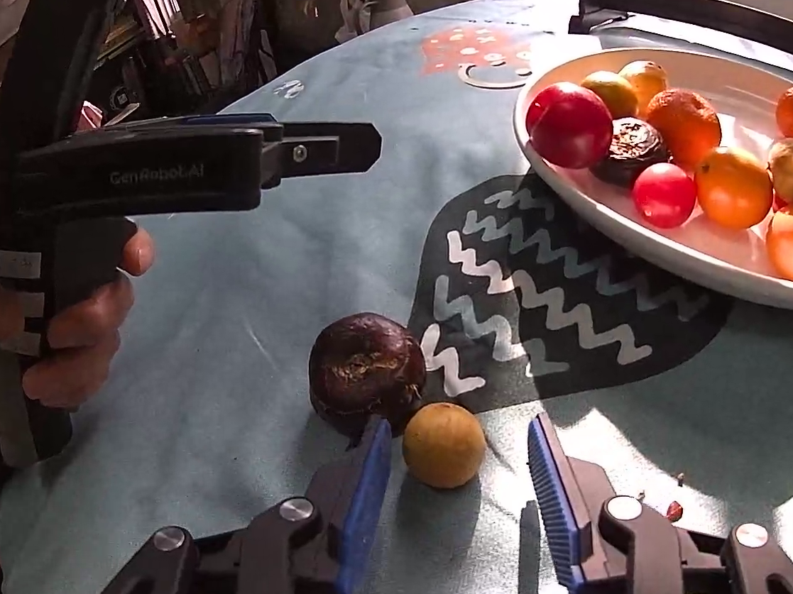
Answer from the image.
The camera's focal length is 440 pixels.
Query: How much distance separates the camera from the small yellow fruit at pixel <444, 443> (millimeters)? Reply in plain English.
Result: From the lens, the small yellow fruit at pixel <444, 443> is about 120 mm away.
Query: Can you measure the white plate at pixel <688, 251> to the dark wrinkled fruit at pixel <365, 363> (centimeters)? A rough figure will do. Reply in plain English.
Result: distance from the white plate at pixel <688, 251> to the dark wrinkled fruit at pixel <365, 363> is roughly 12 cm
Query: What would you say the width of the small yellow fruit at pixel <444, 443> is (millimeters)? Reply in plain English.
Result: Measured across, the small yellow fruit at pixel <444, 443> comes to 24 mm.
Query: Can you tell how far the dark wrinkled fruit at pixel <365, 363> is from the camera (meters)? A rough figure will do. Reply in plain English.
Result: The dark wrinkled fruit at pixel <365, 363> has a depth from the camera of 0.14 m.
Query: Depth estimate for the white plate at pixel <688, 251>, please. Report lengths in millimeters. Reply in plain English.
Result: The depth of the white plate at pixel <688, 251> is 132 mm.
